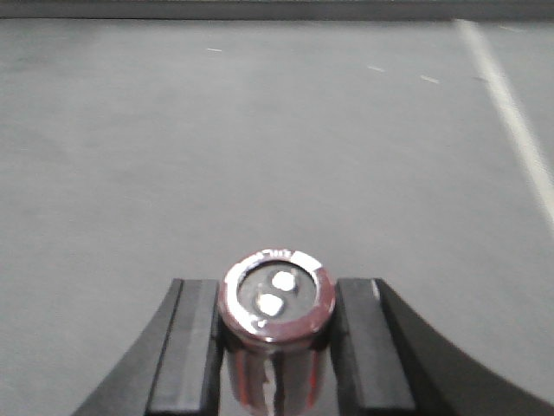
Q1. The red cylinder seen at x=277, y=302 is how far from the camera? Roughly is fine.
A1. The depth is 10 centimeters.

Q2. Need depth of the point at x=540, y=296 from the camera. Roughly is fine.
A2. Depth: 42 centimeters.

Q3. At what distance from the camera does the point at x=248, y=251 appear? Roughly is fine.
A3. It's about 53 centimeters away.

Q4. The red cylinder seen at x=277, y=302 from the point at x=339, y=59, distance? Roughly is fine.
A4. approx 78 centimeters

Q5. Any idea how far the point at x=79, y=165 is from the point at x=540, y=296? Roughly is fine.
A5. Approximately 60 centimeters.

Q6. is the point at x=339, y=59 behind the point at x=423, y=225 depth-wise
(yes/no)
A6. Yes.

